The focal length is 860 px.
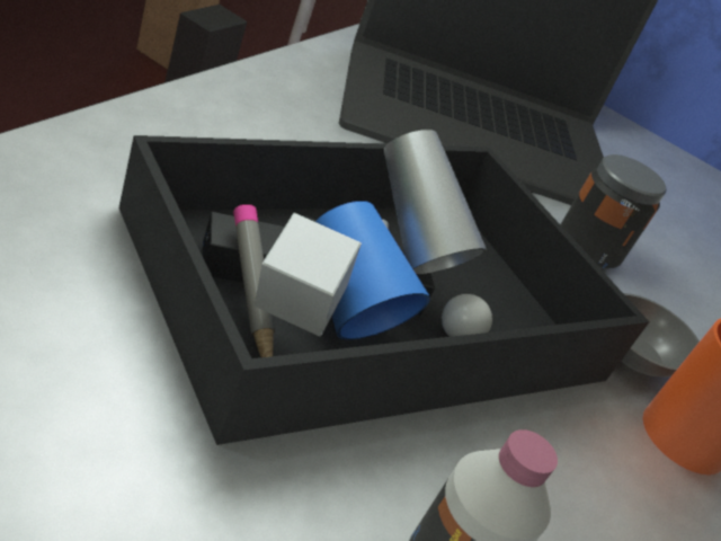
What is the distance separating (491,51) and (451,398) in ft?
2.10

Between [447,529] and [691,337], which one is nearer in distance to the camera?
[447,529]

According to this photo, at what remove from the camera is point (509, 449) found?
0.48 m

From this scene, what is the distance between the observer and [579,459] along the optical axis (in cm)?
69.0

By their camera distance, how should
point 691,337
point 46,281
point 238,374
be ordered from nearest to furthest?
point 238,374 < point 46,281 < point 691,337

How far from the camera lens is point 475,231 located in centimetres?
70.8

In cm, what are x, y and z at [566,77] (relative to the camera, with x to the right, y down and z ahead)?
(28.1, -26.5, 118.4)

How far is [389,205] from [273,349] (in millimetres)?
269

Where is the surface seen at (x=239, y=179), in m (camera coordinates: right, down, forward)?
(-0.108, -0.081, 0.764)

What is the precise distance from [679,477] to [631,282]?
273mm

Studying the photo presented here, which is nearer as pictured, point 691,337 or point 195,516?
point 195,516

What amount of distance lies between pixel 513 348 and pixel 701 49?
0.76m

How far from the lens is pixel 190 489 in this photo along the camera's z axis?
543 mm

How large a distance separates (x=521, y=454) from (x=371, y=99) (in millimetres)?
645

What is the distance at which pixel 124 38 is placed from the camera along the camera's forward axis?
2302 millimetres

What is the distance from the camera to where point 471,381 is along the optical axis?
672 millimetres

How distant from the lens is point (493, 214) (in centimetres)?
88.4

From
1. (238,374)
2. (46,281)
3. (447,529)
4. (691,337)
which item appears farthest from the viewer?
(691,337)

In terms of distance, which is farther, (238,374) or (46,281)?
(46,281)

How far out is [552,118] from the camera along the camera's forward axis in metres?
1.18

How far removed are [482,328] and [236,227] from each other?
223mm

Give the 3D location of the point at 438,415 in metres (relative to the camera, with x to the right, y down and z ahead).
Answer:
(0.061, 0.113, 0.673)

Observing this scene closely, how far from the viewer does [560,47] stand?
1163 millimetres
